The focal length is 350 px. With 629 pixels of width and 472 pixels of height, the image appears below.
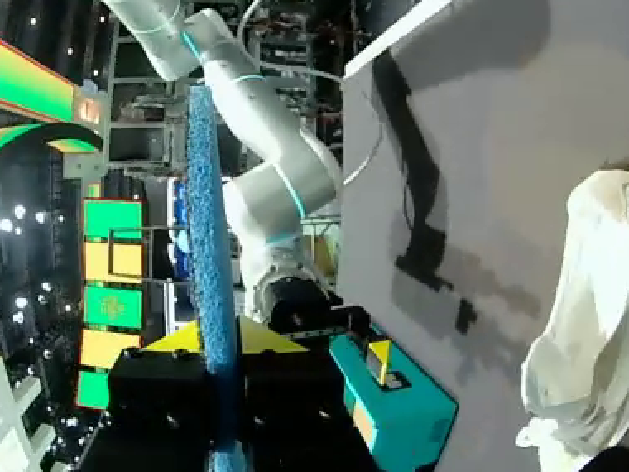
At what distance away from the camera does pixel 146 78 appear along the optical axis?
1908 mm

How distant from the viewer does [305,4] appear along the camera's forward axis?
229.6cm

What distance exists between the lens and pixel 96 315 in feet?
20.171

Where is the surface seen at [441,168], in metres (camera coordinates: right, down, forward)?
(0.211, -0.103, 0.543)

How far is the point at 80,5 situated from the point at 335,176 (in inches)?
312.28

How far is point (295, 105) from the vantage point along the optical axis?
7.355 ft

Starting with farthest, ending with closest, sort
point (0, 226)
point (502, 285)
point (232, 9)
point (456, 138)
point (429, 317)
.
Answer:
point (0, 226), point (232, 9), point (429, 317), point (456, 138), point (502, 285)

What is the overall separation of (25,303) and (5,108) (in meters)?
3.544

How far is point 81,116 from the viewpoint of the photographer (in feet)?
17.492

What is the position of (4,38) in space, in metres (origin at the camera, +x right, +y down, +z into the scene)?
(-4.683, -2.972, 3.140)

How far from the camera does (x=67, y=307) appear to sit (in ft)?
19.400

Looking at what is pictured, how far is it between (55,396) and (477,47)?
26.480 ft

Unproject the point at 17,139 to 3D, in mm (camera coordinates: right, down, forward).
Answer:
(-4182, -1270, 3523)

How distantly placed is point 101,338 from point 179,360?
773.8 cm

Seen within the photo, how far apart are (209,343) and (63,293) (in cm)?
784.8

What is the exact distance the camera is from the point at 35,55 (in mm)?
4108

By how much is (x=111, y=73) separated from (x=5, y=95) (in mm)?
3494

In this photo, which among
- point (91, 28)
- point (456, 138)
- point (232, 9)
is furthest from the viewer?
point (91, 28)

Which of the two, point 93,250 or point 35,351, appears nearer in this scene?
point 35,351

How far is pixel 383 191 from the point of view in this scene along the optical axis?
75.6 cm

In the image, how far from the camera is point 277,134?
473 millimetres

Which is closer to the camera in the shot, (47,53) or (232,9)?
(232,9)

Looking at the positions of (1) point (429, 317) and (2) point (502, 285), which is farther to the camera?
(1) point (429, 317)
